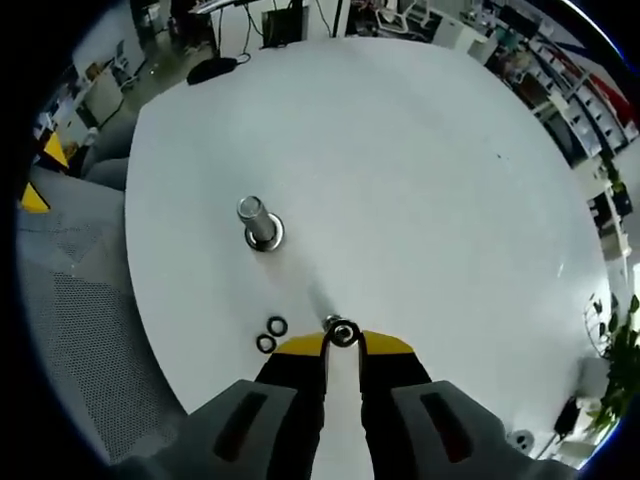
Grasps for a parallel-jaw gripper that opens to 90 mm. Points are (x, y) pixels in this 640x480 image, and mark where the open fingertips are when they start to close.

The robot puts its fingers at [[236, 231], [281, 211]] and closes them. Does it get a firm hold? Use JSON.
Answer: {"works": true}

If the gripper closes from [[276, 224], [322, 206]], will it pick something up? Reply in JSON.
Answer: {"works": false, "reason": "finger_hits_object"}

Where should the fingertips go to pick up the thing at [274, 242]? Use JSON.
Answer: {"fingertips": [[259, 194], [259, 256]]}

